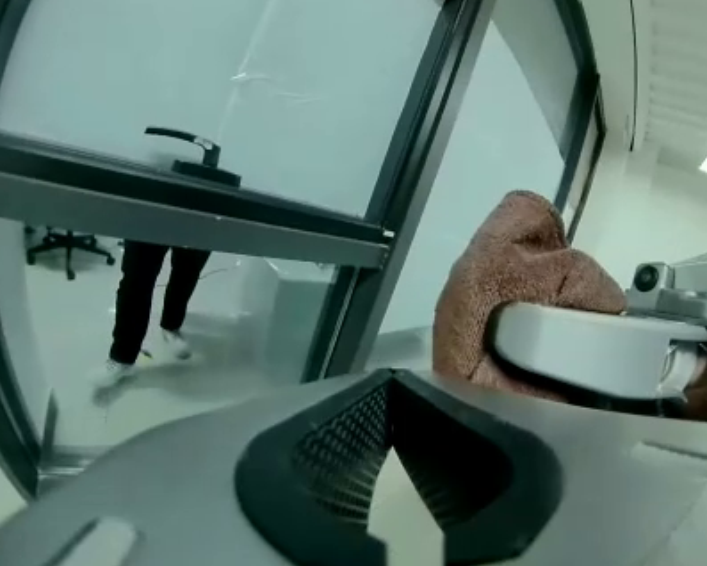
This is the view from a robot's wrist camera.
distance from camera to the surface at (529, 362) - 9.0 cm
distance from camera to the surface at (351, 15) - 41.8 cm
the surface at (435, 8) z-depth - 49.0 cm
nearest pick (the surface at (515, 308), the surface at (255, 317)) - the surface at (515, 308)
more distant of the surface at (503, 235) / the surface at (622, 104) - the surface at (622, 104)
